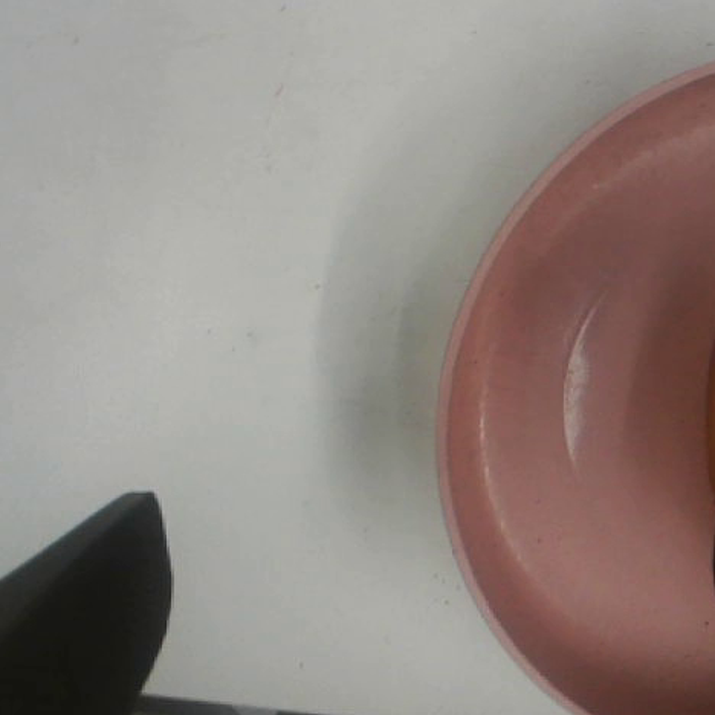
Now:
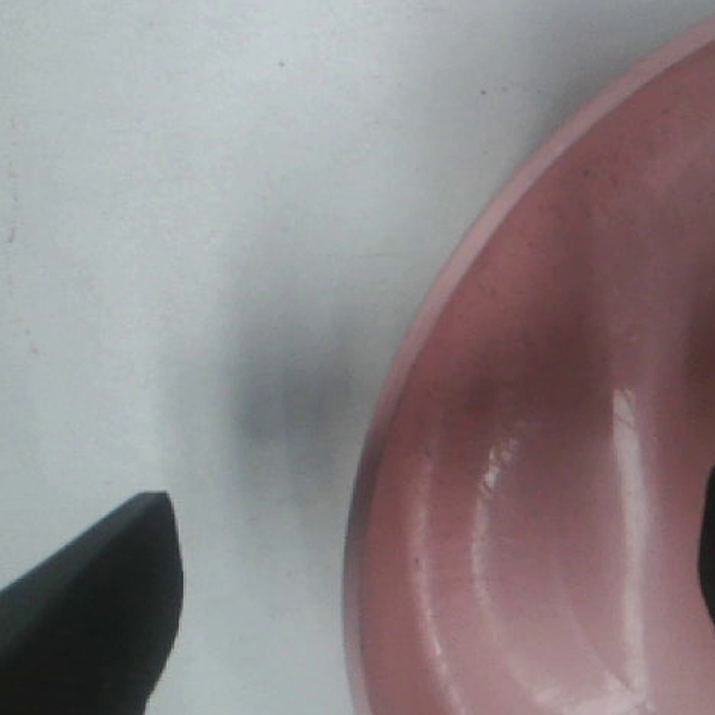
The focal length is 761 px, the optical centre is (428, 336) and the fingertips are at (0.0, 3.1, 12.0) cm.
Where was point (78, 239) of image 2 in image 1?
[319, 103]
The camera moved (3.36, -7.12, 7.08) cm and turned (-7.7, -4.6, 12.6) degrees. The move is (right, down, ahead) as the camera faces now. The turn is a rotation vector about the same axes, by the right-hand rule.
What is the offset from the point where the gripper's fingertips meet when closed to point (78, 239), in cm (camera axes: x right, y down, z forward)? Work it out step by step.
In image 1: (319, 103)
Lens distortion: small
Without the rotation = (319, 103) rotated by (7.7, 4.6, -12.6) degrees = (315, 14)
Disparity in x = 315 - 78 = 237 px
Pixels from centre = 315 - 428 = -113 px
Depth = (focal length × move right - pixels from centre × move ahead) / disparity = (761 × 3.36 - (-113) × 7.08) / 237 = (2556.96 - (-800.04)) / 237 = 3357 / 237 = 14.2 cm
Right of the camera = (x - centre x) × depth / focal length = (78 - 428) × 14.2 / 761 = -6.5 cm
Down from the camera = (y - centre y) × depth / focal length = (239 - 336) × 14.2 / 761 = -1.8 cm
From the fingertips = (right, down, depth) - fingertips = (-6.5, -1.8, 14.2) - (0.0, 3.1, 12.0) = (-6.5, -4.9, 2.2) cm
If I closed now, would that point be between the fingertips? no
